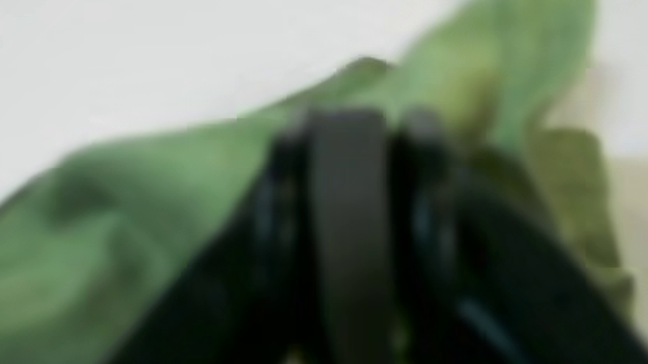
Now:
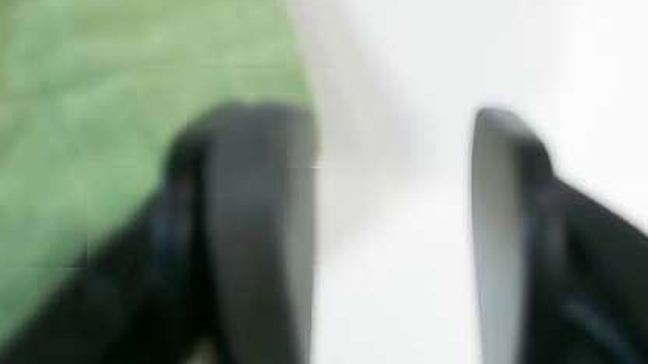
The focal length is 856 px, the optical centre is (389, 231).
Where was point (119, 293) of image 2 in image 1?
on the gripper
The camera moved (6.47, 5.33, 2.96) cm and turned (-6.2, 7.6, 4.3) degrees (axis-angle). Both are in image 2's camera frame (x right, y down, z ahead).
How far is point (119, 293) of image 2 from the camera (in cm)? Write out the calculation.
Match in image 1: it moves with the camera, so can't triangulate
Estimated depth ~ 8.3 cm
